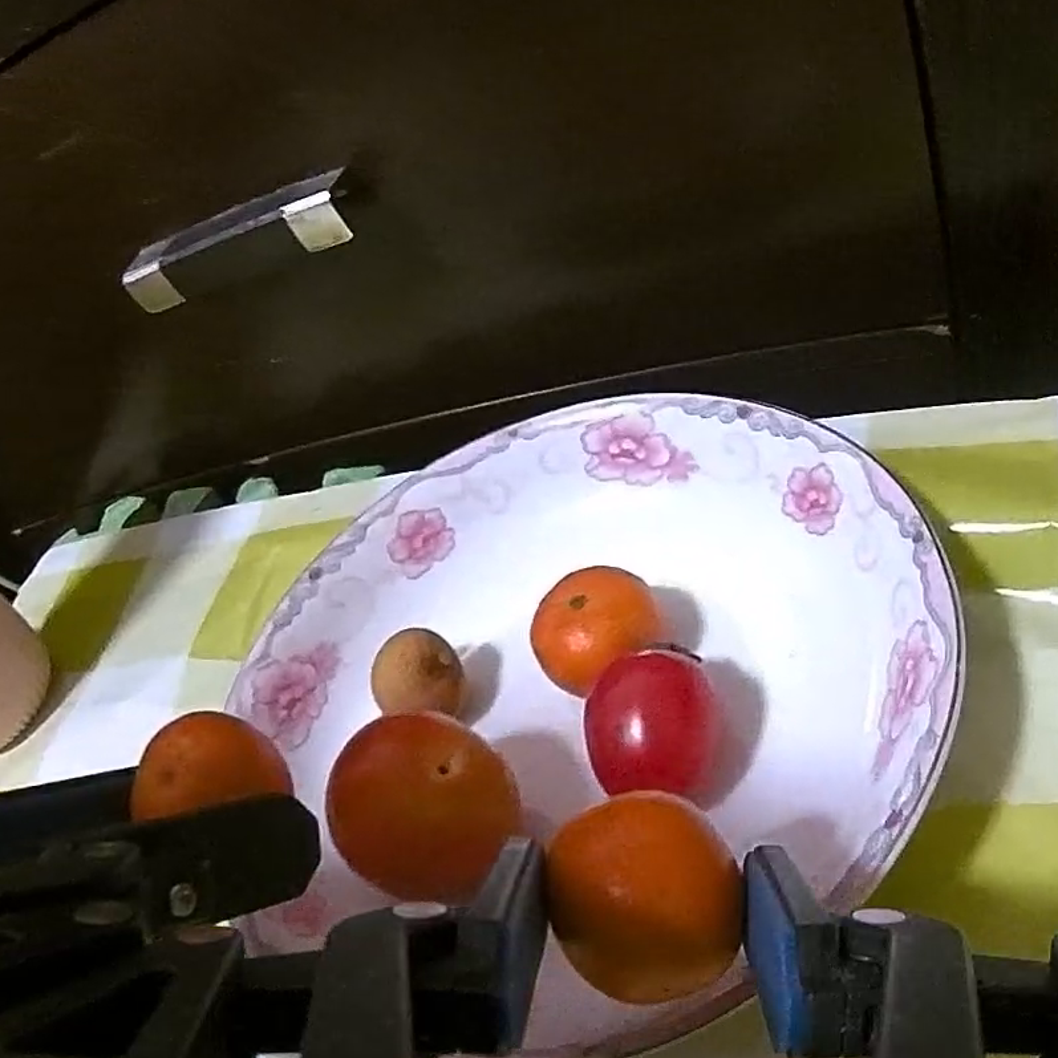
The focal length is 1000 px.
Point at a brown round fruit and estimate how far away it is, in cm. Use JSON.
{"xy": [424, 803], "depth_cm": 19.7}
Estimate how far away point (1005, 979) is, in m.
0.089
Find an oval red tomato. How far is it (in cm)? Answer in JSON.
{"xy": [652, 720], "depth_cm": 20.7}
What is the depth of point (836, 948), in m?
0.103
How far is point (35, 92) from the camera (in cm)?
25.2
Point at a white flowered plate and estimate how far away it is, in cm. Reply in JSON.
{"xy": [785, 551], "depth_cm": 24.5}
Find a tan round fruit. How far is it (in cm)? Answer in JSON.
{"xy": [416, 671], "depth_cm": 24.3}
